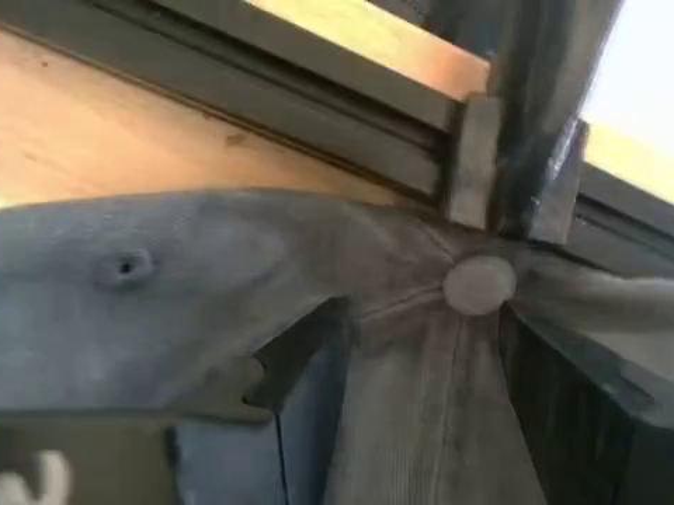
Quick one: depth of the top button?
A. 7 cm
B. 4 cm
C. 20 cm
D. 12 cm

D

how wide is the top button, more than 3.1 cm?
A. No
B. Yes

A

